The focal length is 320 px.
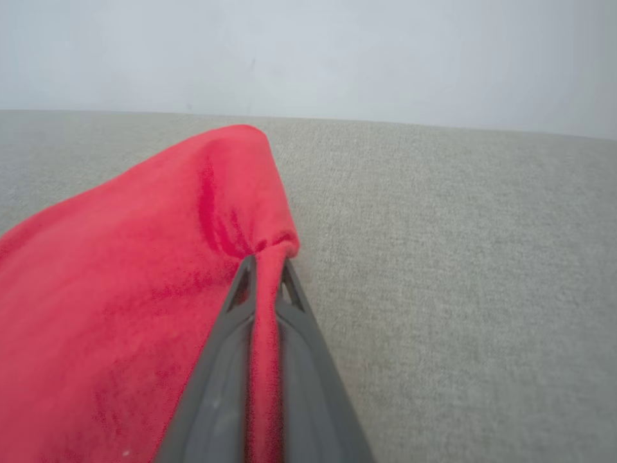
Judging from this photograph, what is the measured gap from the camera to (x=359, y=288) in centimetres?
16.2

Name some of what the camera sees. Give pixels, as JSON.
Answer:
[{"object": "red cloth", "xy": [122, 308]}]

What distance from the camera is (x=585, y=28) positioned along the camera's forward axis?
0.35 meters

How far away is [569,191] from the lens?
22.7 centimetres

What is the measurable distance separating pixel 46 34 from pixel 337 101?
0.46 metres

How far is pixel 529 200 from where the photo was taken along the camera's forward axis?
0.713 ft

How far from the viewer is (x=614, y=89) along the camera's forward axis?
390 millimetres

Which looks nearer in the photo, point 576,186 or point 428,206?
point 428,206

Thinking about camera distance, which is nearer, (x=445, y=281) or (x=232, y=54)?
(x=445, y=281)

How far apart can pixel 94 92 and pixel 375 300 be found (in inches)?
23.07

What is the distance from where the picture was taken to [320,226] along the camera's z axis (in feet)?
0.63

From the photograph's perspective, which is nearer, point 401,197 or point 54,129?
point 401,197

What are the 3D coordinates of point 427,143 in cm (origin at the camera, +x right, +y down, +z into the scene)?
(9.8, -7.3, 27.1)

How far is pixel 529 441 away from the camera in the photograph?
0.12 meters

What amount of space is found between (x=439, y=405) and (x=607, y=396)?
70mm

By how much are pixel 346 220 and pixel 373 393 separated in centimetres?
9.7

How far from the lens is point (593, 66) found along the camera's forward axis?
378mm

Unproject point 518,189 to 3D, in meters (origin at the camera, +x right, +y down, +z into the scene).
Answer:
(0.142, -0.029, 0.225)
